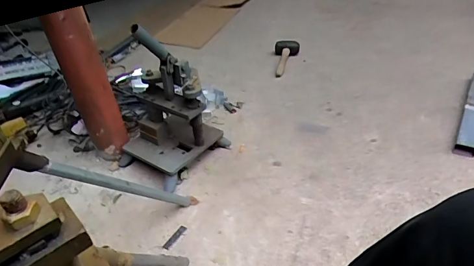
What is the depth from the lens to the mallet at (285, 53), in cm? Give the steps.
Edge pixels: (280, 40), (280, 77)
True size parallel to the image plane ≈ 15.4 cm
Size in pixels = 77 - 40 = 37 px
Focal length ≈ 370 px
Depth = focal length * true size / size in pixels = 370 * 15.4 / 37 = 154.0 cm
